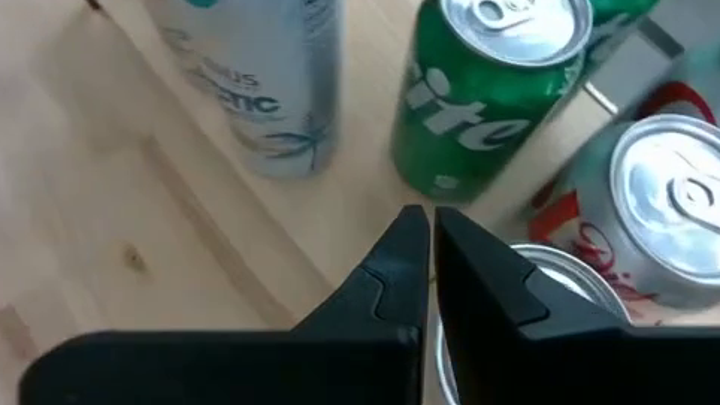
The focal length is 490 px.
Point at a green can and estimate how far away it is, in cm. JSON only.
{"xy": [505, 15], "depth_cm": 16.4}
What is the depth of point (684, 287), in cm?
13.6
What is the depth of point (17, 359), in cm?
25.2
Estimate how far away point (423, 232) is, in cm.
8.9
